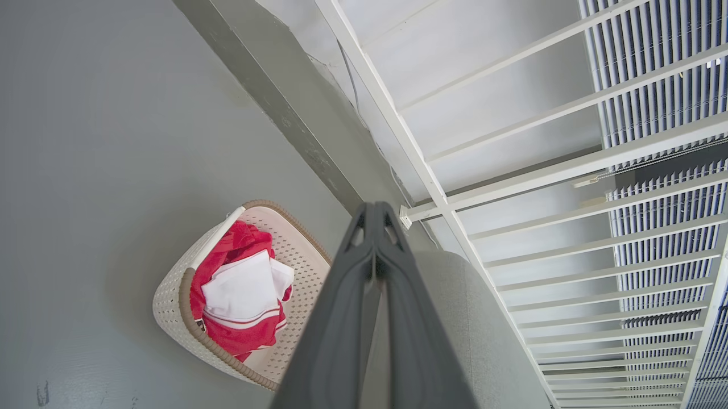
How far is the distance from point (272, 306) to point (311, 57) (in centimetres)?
73.4

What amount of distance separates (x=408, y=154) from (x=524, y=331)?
1.238 m

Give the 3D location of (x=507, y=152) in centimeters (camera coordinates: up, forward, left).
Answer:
(16.0, 104.5, -55.0)

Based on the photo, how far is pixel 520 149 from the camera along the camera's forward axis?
40.43 inches

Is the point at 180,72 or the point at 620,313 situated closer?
the point at 180,72

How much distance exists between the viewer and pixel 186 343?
34.8cm

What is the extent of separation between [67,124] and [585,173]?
1.164m

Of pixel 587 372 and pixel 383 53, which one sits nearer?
pixel 383 53

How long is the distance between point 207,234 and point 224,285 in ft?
0.324

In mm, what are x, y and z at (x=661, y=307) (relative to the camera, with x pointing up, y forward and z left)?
(-476, 1066, -1248)

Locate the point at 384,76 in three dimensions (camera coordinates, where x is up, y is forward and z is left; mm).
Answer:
(415, 968, -76)

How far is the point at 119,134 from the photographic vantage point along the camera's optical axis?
414 millimetres

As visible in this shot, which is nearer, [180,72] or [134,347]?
[134,347]

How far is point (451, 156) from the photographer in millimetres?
851

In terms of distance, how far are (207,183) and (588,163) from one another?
98.7cm

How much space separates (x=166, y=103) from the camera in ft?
1.617

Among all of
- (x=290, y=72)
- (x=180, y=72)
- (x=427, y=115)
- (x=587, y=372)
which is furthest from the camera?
(x=587, y=372)

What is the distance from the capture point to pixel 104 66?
422 mm

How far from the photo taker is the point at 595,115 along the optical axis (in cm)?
89.3

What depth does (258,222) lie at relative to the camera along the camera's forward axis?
48.3 cm

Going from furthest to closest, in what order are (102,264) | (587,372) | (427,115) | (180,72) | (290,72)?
(587,372)
(427,115)
(290,72)
(180,72)
(102,264)

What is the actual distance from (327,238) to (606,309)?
1.363 meters

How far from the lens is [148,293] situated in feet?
1.272
